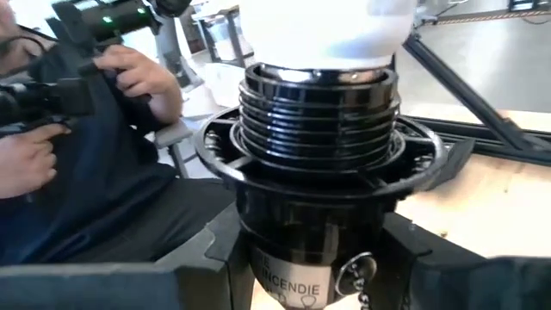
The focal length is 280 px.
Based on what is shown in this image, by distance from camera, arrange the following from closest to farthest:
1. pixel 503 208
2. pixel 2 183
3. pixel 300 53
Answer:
pixel 300 53, pixel 2 183, pixel 503 208

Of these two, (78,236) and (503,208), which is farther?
(78,236)

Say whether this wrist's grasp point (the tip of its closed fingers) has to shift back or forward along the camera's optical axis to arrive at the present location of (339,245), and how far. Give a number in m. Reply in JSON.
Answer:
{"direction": "back", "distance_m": 0.043}

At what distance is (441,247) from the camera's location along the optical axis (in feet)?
0.201

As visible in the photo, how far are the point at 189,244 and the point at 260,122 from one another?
0.033 metres

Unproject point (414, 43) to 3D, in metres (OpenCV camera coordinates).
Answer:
(0.236, -0.189, 0.464)

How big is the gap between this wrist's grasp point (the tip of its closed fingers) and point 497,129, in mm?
477

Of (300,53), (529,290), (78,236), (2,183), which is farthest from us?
(78,236)

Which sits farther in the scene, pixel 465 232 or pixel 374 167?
pixel 465 232

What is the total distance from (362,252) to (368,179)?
0.068ft

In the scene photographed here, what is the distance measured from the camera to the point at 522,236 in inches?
13.61

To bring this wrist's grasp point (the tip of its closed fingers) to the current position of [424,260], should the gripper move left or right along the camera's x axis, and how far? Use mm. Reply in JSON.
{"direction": "right", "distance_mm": 20}

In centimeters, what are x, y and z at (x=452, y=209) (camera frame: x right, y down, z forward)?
(26.5, 8.1, 41.0)

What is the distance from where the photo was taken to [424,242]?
0.064 metres

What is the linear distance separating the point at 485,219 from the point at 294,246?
1.409 feet

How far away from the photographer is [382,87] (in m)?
0.060

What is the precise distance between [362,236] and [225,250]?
3.3 cm

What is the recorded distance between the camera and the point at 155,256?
46.2 cm

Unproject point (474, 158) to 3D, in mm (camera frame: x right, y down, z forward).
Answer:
(361, 5, 495)

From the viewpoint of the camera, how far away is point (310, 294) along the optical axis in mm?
75

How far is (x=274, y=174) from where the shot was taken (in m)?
0.066

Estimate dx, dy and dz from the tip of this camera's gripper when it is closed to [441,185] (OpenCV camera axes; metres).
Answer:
(0.267, 0.032, 0.350)

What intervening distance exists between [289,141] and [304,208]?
15 millimetres

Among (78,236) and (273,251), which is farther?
(78,236)

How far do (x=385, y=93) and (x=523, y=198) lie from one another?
47.7cm

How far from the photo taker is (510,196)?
40.3 centimetres

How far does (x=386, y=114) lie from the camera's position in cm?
6.3
